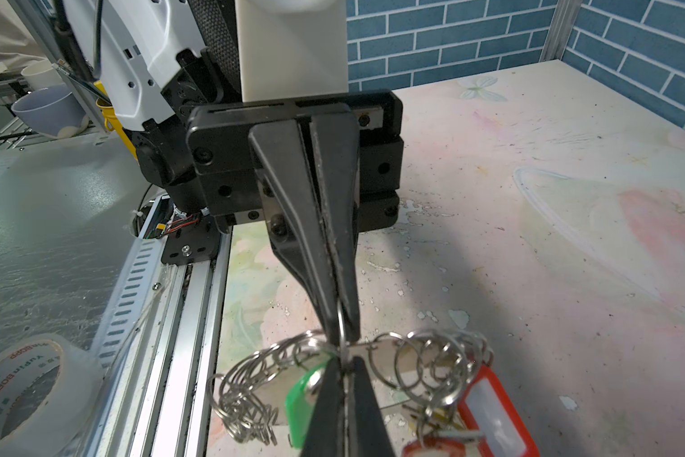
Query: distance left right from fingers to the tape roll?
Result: That's 24.2 centimetres left.
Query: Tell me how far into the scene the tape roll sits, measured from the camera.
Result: 25.3 centimetres.
